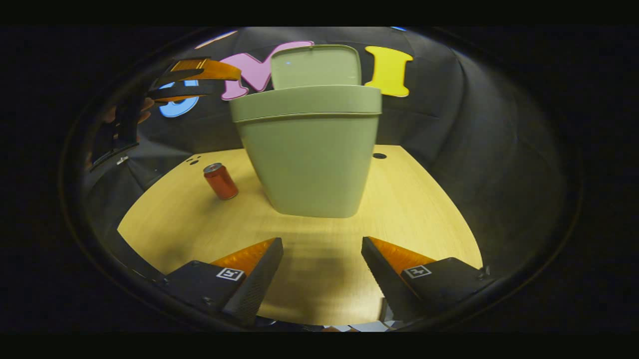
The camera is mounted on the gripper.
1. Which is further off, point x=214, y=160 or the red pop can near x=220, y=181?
point x=214, y=160
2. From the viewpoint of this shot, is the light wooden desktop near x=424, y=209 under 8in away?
no
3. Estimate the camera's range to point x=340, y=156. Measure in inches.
7.3
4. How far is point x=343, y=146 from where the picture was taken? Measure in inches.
6.9
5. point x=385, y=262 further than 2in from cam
yes
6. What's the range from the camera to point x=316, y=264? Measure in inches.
8.2
